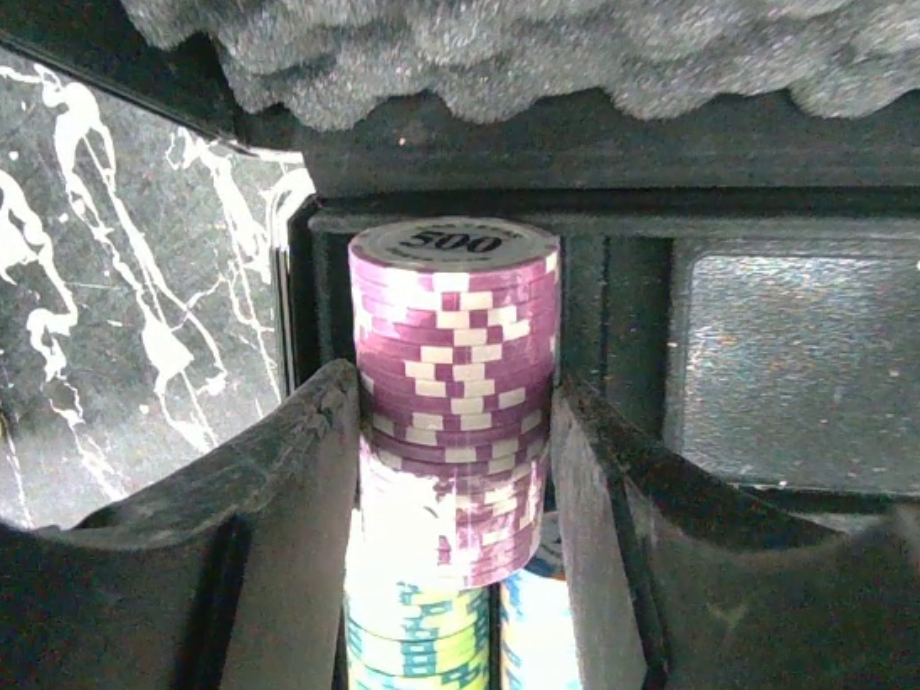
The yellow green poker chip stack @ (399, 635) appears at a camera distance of eighteen centimetres.
